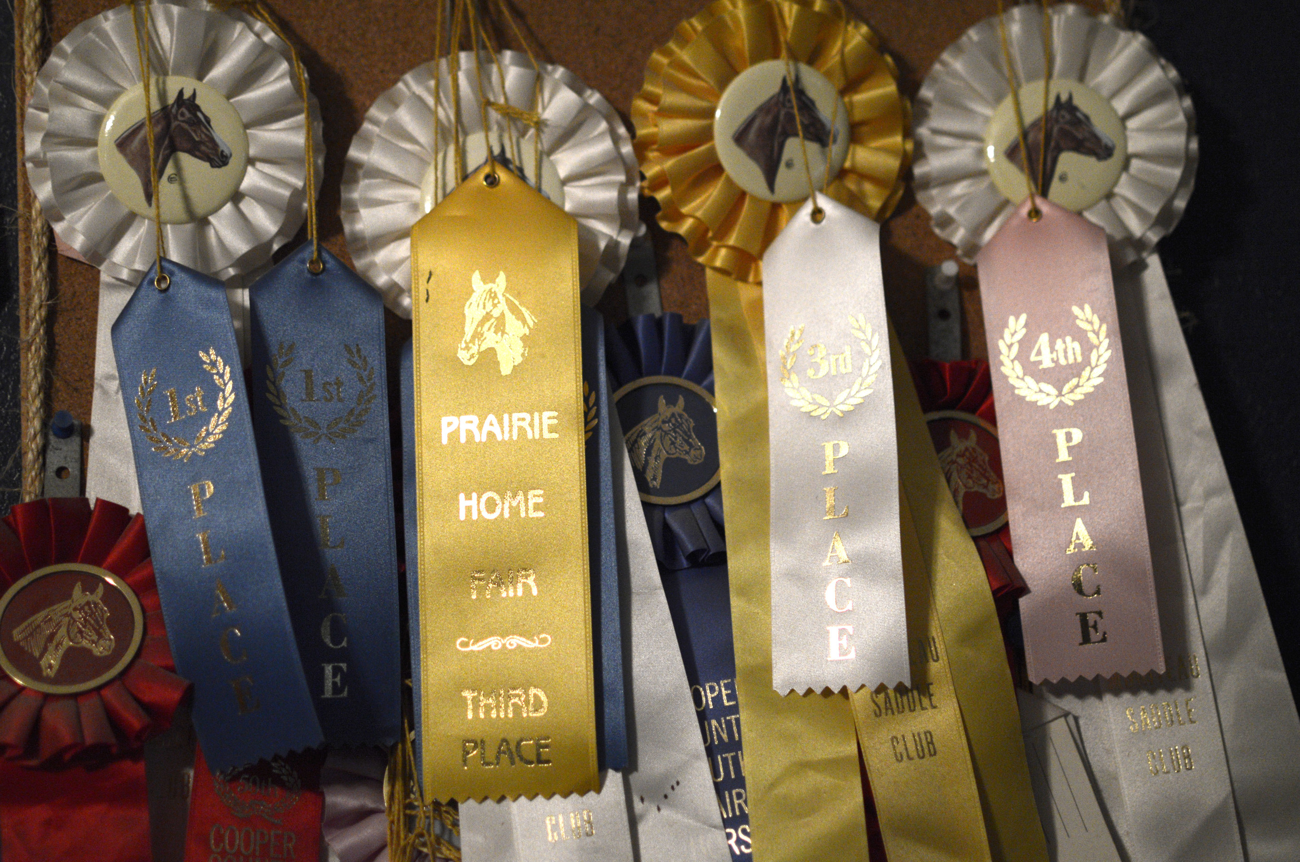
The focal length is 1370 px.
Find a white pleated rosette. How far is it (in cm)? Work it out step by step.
Position in the image: (412, 155)
Endpoints: (345, 176), (631, 152)
Apparent size = √((631 − 345)² + (176 − 152)²) = 287 px
Real size ≈ 9.3 cm
Depth = focal length × real size / apparent size = 1370 × 9.3 / 287 = 44.4 cm
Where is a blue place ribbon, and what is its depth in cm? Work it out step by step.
Position in the image: (211, 522)
Endpoints: (160, 264), (258, 756)
Apparent size = √((258 − 160)² + (756 − 264)²) = 502 px
Real size ≈ 14.6 cm
Depth = focal length × real size / apparent size = 1370 × 14.6 / 502 = 39.8 cm
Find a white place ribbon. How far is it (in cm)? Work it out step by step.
Position in the image: (833, 457)
Endpoints: (822, 199), (841, 686)
Apparent size = √((841 − 822)² + (686 − 199)²) = 487 px
Real size ≈ 14.9 cm
Depth = focal length × real size / apparent size = 1370 × 14.9 / 487 = 41.9 cm
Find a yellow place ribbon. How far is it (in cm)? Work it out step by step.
Position in the image: (499, 496)
Endpoints: (489, 163), (510, 797)
Apparent size = √((510 − 489)² + (797 − 163)²) = 634 px
Real size ≈ 18.9 cm
Depth = focal length × real size / apparent size = 1370 × 18.9 / 634 = 40.8 cm
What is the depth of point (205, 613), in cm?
39.8
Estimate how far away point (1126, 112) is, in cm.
47.5
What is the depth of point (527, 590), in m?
0.407
